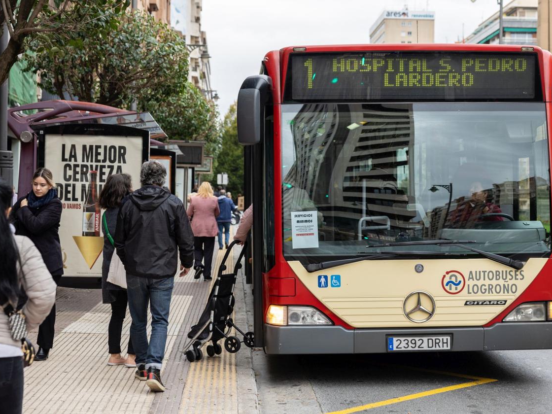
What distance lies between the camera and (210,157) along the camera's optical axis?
1229 inches

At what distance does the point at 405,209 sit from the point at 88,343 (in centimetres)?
368

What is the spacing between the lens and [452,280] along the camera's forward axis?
620cm

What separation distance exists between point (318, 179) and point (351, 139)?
1.44 feet

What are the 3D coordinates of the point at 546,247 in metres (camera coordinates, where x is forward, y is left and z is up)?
(6.28, -2.26, -0.34)

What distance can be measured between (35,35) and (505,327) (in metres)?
6.17

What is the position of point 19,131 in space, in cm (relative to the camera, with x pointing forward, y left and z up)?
(1161, 394, 116)

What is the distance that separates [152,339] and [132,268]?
0.57 metres

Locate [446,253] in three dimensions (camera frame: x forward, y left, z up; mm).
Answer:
(6181, -1400, -379)

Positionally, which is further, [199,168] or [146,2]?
[146,2]

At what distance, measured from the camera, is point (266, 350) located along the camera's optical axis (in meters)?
6.27

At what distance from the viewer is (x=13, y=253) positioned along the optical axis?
10.2ft

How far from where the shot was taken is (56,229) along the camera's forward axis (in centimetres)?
695

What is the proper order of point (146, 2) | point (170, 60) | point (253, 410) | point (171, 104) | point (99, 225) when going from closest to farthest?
point (253, 410), point (99, 225), point (170, 60), point (171, 104), point (146, 2)

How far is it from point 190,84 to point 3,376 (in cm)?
3035

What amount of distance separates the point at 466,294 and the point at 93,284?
5.74 meters

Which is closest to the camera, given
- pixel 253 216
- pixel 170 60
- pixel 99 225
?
pixel 253 216

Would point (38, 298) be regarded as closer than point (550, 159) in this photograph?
Yes

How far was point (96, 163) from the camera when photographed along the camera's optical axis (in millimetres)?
10393

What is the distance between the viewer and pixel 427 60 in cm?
639

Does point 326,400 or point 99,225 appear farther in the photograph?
point 99,225

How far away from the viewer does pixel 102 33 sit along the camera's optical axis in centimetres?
902

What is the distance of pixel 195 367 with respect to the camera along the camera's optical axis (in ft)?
22.4
